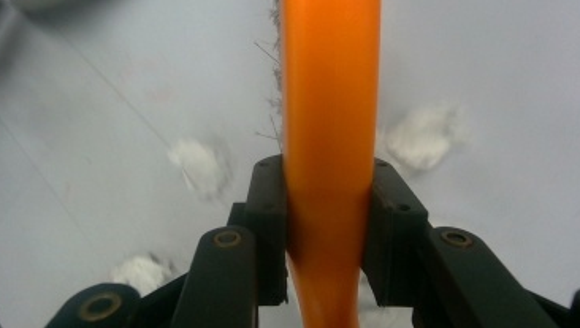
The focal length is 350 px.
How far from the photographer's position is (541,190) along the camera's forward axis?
0.153 metres

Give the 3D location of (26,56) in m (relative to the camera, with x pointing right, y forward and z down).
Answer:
(-0.227, 0.294, -0.093)

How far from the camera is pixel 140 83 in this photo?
24.7cm

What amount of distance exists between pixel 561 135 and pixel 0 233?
384 mm

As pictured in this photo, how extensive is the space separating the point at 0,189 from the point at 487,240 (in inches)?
13.97

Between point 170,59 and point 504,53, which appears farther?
point 170,59

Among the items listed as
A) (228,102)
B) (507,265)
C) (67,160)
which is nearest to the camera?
(507,265)

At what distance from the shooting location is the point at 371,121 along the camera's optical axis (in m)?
0.083

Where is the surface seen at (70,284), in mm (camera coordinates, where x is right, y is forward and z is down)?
(-157, 244, 86)

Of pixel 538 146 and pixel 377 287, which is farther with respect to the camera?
pixel 538 146

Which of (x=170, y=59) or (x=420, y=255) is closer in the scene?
(x=420, y=255)

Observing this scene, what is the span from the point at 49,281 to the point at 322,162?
265 mm

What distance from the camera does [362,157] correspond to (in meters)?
0.083

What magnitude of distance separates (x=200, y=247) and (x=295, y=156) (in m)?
0.031

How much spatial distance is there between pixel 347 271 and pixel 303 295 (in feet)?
0.047

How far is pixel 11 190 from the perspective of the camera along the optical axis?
0.279 metres

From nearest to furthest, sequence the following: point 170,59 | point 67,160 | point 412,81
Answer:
1. point 412,81
2. point 170,59
3. point 67,160

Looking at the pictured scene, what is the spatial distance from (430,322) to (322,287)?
0.096 ft

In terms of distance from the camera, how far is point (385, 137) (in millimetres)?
181

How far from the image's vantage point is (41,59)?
286 mm

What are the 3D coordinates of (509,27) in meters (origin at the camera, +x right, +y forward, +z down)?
(0.107, 0.167, -0.066)

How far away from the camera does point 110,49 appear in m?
0.261

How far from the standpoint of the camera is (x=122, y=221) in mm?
235
